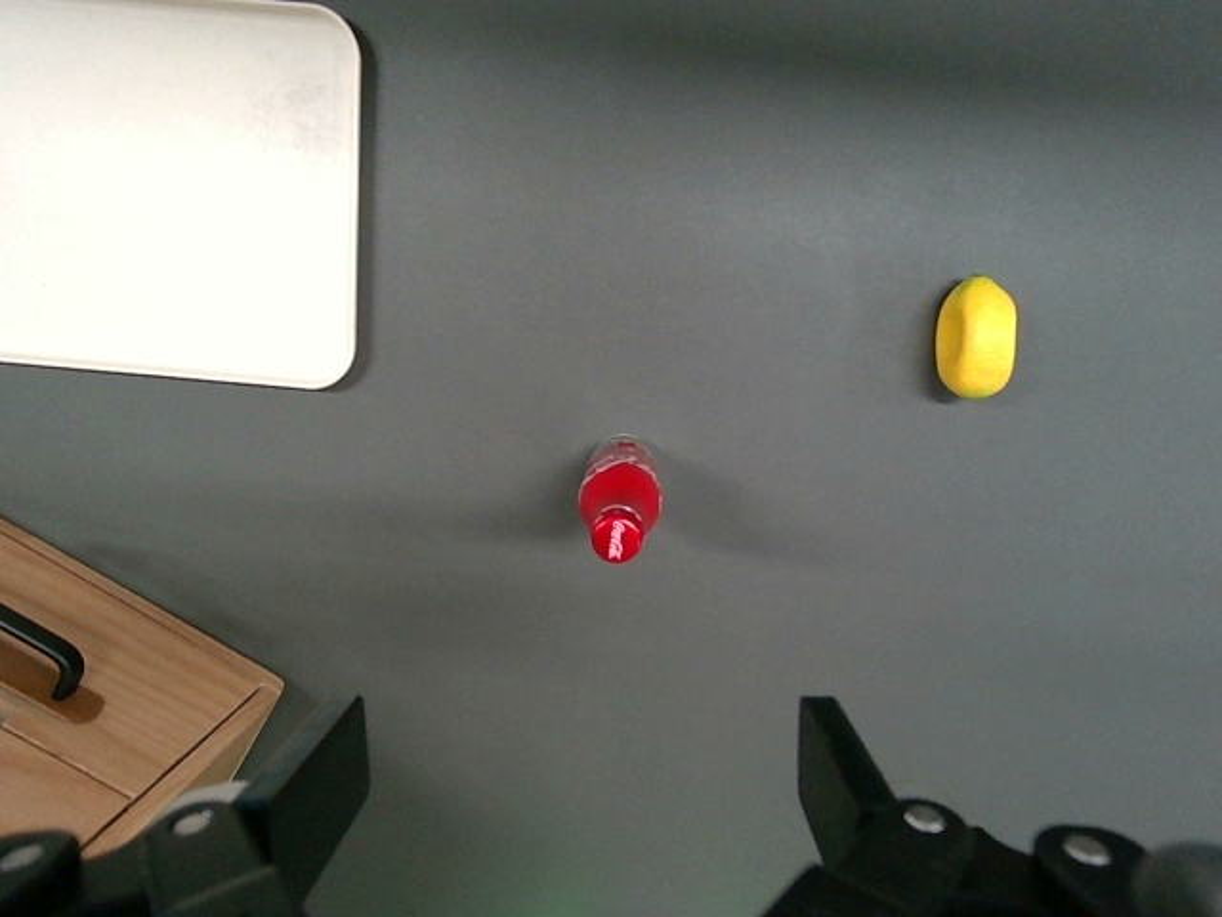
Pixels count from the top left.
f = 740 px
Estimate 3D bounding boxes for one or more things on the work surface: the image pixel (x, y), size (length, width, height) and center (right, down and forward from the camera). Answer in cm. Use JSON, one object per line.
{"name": "red bottle", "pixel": [619, 493], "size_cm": [4.7, 4.4, 19.0], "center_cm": [0.7, 1.2, 48.1]}
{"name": "yellow lemon", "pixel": [976, 329], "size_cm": [8.2, 4.3, 5.4], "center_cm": [25.6, -8.6, 52.3]}

